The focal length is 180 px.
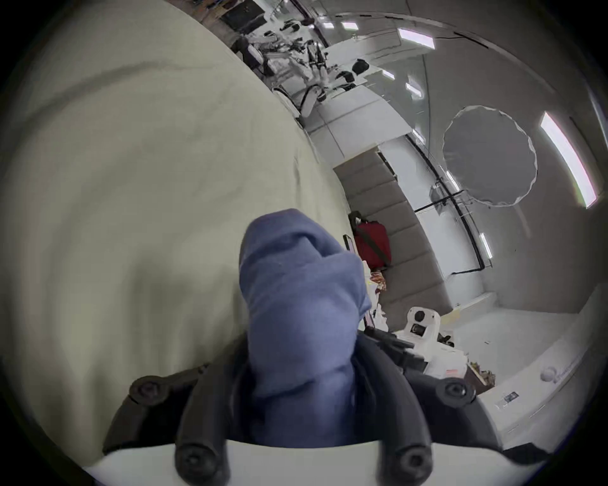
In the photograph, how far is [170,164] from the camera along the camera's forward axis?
0.120 m

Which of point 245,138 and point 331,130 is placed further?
point 331,130

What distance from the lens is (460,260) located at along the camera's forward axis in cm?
502.0

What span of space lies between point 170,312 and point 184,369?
1.51 inches

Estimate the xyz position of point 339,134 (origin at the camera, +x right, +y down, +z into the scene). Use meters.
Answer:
(0.601, -1.878, 2.690)

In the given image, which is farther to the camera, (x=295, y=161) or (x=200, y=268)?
(x=295, y=161)

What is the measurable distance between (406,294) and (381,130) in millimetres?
2682

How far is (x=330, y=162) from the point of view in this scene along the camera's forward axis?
2.688 metres

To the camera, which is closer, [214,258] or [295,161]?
[214,258]

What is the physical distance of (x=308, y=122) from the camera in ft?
10.244

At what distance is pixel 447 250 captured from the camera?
5.332 metres

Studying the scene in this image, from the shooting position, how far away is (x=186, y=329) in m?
0.094

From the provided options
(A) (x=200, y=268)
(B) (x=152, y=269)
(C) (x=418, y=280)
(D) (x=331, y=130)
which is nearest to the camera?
(B) (x=152, y=269)

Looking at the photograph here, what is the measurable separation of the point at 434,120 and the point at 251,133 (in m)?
8.927

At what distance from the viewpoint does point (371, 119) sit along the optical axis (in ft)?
8.003

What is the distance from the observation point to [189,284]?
0.109 m

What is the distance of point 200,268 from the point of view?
0.123 meters

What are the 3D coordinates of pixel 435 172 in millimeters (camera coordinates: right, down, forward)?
(5166, -2804, 5482)

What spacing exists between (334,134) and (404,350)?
10.849 feet

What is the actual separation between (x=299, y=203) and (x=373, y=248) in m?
0.539

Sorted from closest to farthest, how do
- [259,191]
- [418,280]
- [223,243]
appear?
[223,243], [259,191], [418,280]

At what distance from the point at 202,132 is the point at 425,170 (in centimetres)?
797.6

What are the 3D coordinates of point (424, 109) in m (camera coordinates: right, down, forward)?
(5.195, -5.801, 5.173)
